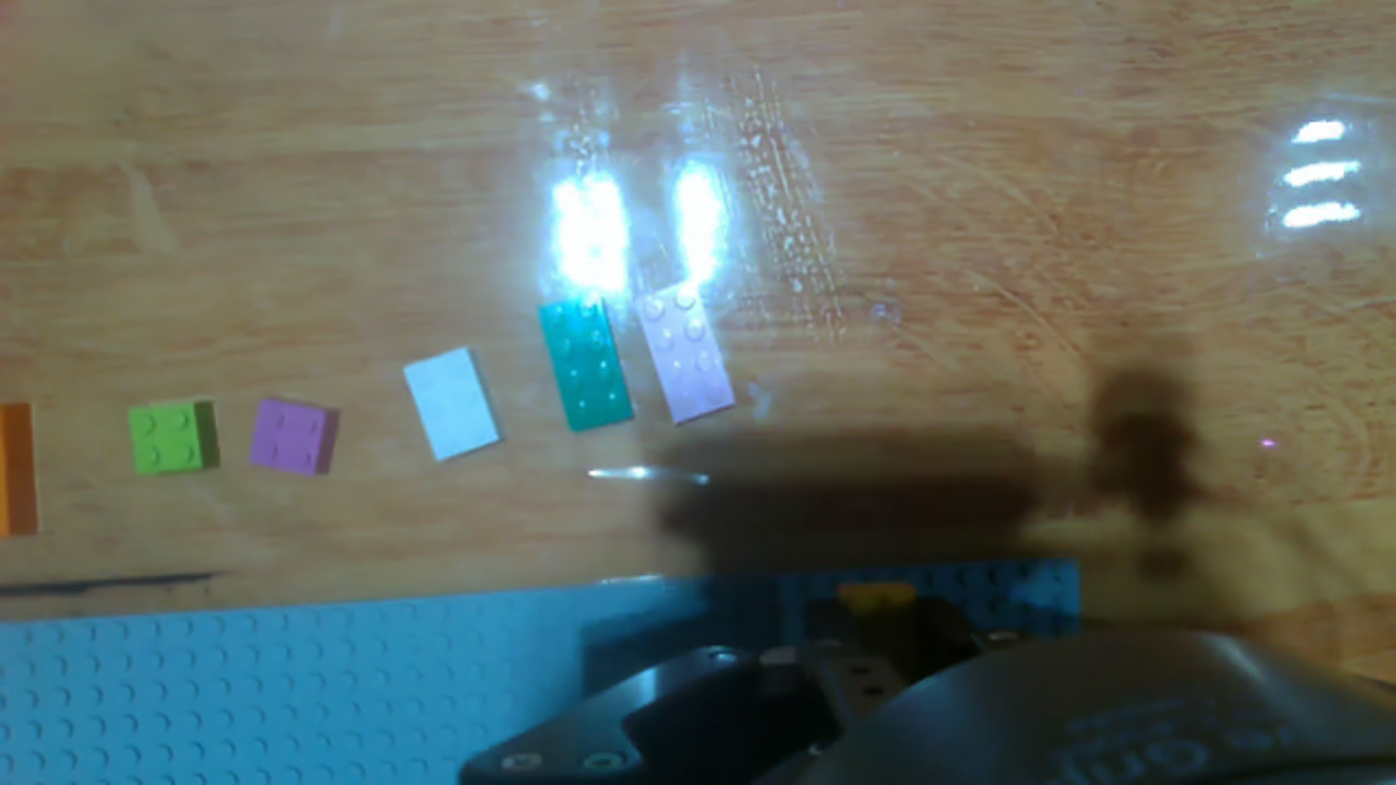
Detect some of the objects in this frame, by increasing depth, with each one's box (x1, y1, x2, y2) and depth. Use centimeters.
lime green lego brick: [129, 401, 218, 473], 24.0 cm
purple lego brick: [249, 399, 338, 475], 24.1 cm
lavender lego brick: [404, 347, 500, 462], 24.1 cm
teal lego brick: [539, 297, 633, 432], 24.4 cm
purple lego brick: [639, 283, 735, 423], 24.4 cm
orange lego brick: [0, 403, 37, 539], 24.5 cm
blue lego baseplate: [0, 560, 1080, 785], 25.2 cm

